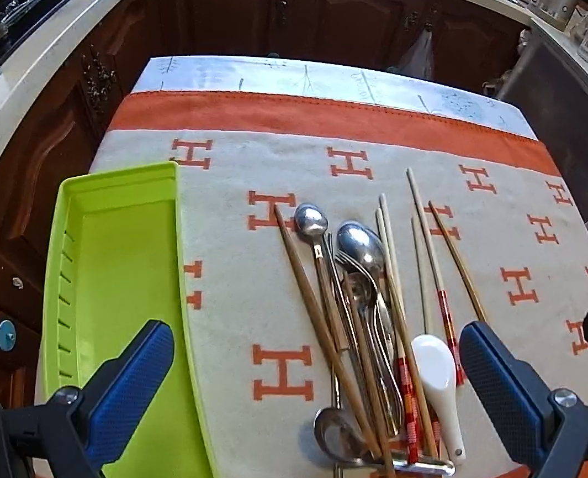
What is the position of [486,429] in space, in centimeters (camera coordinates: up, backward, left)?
(-17.7, -23.7, -17.2)

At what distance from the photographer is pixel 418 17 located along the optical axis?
0.77 metres

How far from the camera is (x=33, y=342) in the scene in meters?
0.34

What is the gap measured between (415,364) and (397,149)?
261 millimetres

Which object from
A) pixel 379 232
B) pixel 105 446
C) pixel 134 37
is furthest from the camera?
pixel 134 37

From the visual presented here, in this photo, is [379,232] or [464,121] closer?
[379,232]

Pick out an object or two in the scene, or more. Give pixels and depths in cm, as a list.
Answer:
- empty lime-green tray (121, 273): 27.5 cm
- white ceramic spoon (435, 378): 24.5 cm
- H-patterned cloth (525, 252): 34.4 cm

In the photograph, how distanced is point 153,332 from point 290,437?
0.18 meters

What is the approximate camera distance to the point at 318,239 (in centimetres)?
31.2

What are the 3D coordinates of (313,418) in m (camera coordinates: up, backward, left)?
(-0.139, -0.238, -0.014)

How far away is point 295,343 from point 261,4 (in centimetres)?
85.4

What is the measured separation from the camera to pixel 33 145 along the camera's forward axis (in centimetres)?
34.1

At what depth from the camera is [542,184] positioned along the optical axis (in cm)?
41.5

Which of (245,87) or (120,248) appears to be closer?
(120,248)

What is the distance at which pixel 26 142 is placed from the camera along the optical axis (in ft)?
1.06

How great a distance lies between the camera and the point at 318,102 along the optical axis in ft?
1.39

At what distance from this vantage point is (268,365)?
10.07 inches

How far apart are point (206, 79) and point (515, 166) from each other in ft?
1.55
